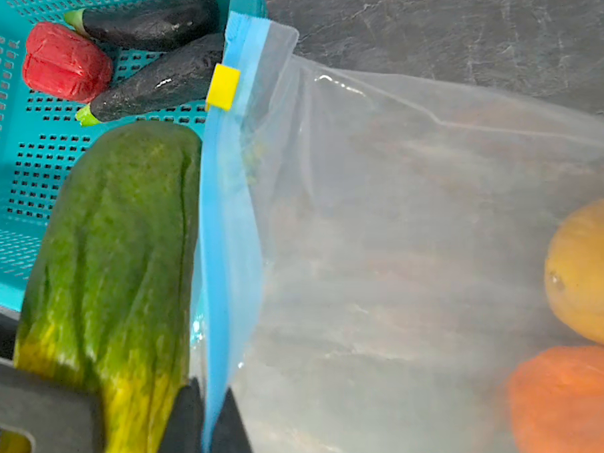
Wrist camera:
How far back from the lens is the spot at (190, 149) in mm? Tell me briefly. Answer: That's 127 millimetres.
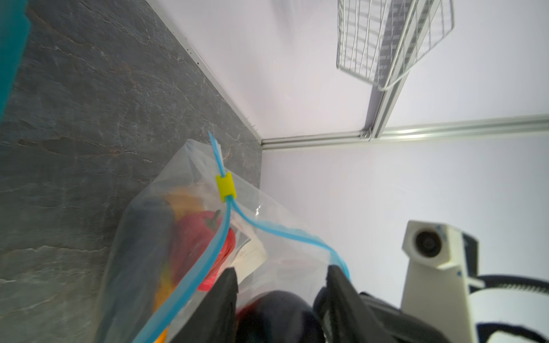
How far back from the lens is the spot at (474, 116) in mm? Tell me briefly. Answer: That's 542 millimetres.
